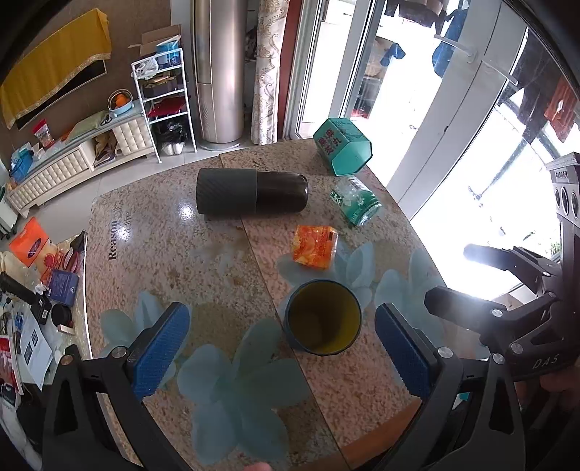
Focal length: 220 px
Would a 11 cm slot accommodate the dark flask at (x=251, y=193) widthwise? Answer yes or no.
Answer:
yes
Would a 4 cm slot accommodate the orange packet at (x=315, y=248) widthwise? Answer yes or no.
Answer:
no
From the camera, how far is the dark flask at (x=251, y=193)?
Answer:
32.6 cm
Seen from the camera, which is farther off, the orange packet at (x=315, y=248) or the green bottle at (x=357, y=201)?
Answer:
the green bottle
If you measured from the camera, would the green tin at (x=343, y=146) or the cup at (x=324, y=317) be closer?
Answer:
the cup
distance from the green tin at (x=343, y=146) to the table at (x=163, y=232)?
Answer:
36.4 cm
